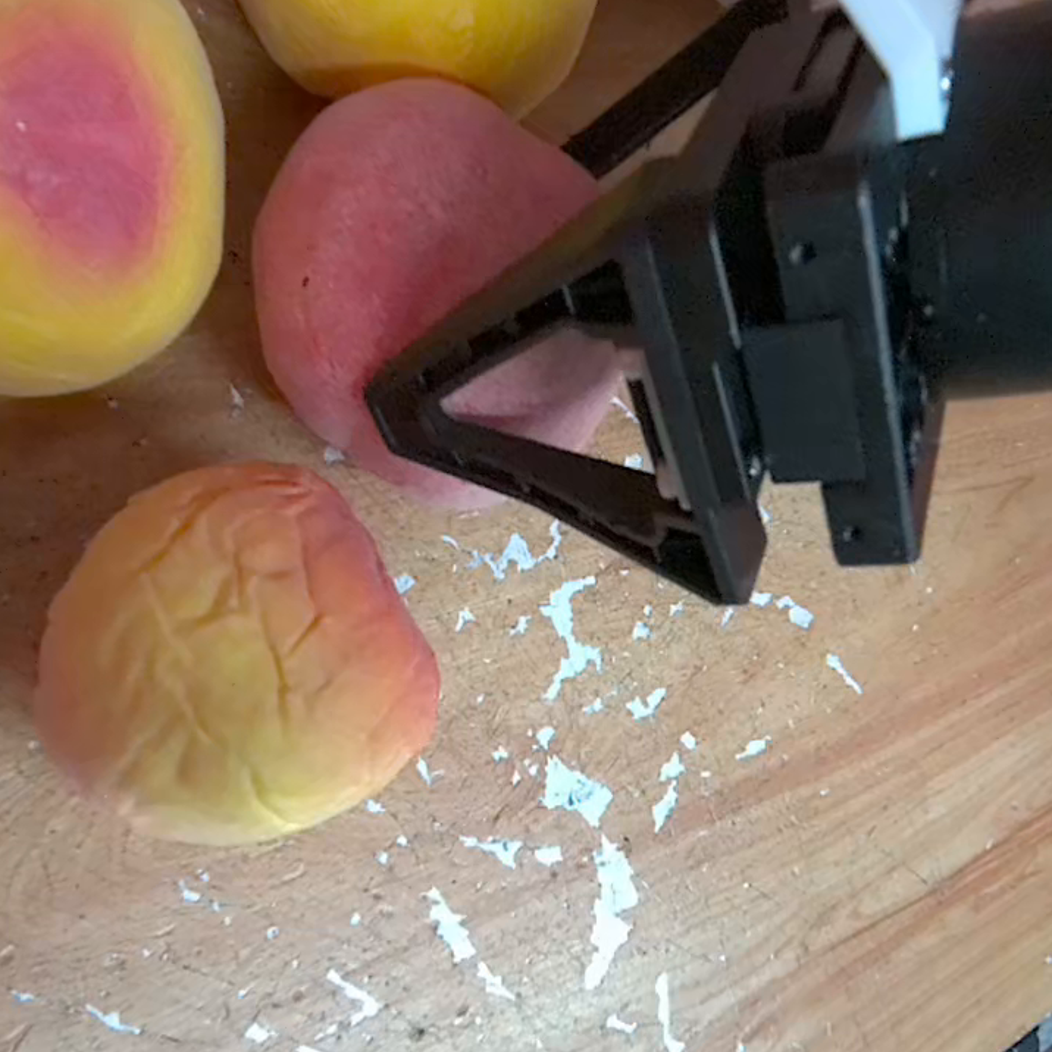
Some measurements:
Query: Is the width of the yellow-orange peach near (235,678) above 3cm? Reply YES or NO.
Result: YES.
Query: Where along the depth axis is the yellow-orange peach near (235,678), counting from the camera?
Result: 16.7cm.
